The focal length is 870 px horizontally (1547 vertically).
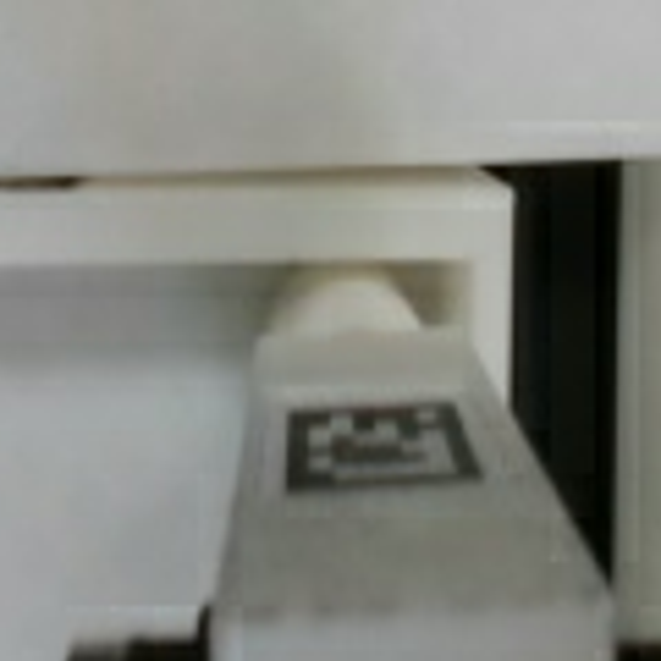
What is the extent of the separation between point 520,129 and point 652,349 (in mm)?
42

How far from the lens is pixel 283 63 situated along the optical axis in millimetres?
134

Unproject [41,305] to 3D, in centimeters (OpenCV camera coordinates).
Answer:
(-5.3, -0.3, 16.0)

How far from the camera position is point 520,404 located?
0.573ft

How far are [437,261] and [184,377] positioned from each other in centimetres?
5.1

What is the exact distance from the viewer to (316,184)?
5.39 inches

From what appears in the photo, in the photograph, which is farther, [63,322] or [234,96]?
[63,322]

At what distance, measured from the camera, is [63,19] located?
129 mm

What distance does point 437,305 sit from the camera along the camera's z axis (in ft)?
0.482

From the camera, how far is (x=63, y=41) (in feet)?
0.426

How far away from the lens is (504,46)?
13.7 centimetres

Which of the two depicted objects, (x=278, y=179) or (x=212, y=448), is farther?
(x=212, y=448)

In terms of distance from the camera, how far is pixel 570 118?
0.458ft

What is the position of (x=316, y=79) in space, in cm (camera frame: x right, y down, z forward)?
(-0.2, -2.2, 13.5)

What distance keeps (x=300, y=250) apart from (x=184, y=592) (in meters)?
0.053

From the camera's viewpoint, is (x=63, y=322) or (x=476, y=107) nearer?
(x=476, y=107)

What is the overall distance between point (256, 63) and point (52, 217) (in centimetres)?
3.4

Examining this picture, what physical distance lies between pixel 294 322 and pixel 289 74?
0.081ft

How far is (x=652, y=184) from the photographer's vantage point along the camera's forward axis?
159mm

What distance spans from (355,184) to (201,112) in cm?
2.5

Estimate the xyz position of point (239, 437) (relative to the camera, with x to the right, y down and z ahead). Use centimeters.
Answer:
(-1.7, 1.1, 16.7)
